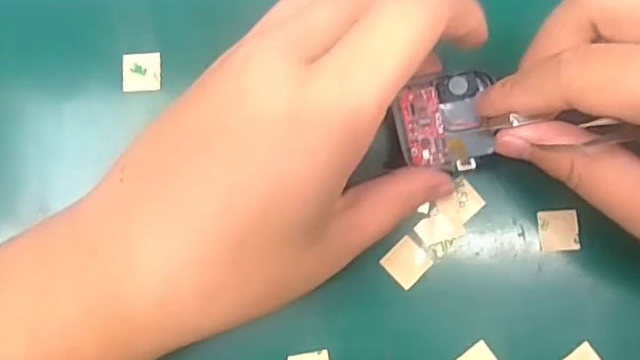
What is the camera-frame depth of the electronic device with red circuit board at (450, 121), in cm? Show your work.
Edge pixels: (396, 130), (494, 130)
Physical size across the line of sight ≈ 3.8 cm
Apparent size = 494 - 396 = 98 px
Focal length ≈ 570 px
Distance = focal length · physical size / apparent size = 570 · 3.8 / 98 = 22.1 cm
